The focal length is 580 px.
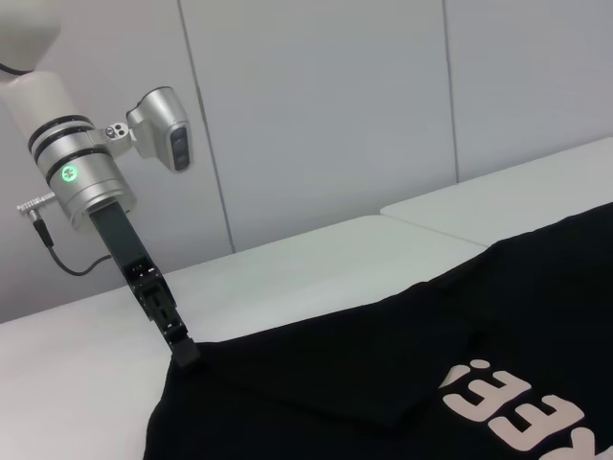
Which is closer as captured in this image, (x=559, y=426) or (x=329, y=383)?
(x=559, y=426)

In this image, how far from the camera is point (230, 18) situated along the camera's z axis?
79.1 cm

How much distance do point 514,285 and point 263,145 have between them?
0.43 meters

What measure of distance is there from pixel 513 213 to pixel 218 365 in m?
0.47

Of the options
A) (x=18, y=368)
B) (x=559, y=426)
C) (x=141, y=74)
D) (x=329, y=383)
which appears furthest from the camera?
(x=141, y=74)

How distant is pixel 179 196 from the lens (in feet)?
2.69

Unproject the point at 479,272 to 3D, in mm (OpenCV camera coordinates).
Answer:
(167, 42, 584)

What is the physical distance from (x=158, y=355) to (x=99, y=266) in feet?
0.97

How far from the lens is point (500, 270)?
0.58m

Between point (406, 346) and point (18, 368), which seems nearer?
point (406, 346)

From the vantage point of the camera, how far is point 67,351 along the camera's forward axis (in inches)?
23.33

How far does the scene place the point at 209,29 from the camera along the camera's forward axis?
784 millimetres

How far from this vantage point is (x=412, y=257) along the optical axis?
672 mm

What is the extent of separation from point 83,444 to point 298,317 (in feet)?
0.72

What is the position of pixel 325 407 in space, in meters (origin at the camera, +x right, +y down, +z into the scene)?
(0.009, 0.122, 0.400)

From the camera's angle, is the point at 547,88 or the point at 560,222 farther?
the point at 547,88

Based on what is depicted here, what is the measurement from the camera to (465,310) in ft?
1.66

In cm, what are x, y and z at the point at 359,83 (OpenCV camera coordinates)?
(7.1, -22.2, 87.8)

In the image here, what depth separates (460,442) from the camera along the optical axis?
0.35m

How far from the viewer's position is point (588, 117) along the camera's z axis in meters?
1.06

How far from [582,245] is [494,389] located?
28.5 centimetres

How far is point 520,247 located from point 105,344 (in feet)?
1.46

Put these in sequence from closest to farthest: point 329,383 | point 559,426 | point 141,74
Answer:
point 559,426, point 329,383, point 141,74
